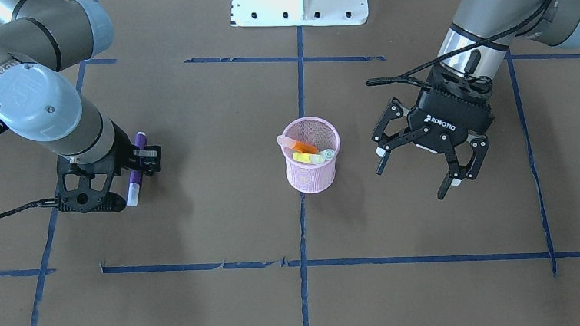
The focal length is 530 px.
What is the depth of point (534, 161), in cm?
92.8
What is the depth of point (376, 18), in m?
1.044
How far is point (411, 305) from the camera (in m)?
0.815
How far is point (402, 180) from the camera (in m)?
0.903
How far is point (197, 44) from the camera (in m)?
1.005
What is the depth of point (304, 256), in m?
0.836
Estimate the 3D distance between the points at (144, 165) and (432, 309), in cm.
50.2
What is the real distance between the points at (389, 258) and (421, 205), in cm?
11.1
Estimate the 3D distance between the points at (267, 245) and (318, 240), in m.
0.081
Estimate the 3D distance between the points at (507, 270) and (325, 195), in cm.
31.7
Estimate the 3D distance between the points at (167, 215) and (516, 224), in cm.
57.3
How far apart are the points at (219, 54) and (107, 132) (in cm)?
37.5
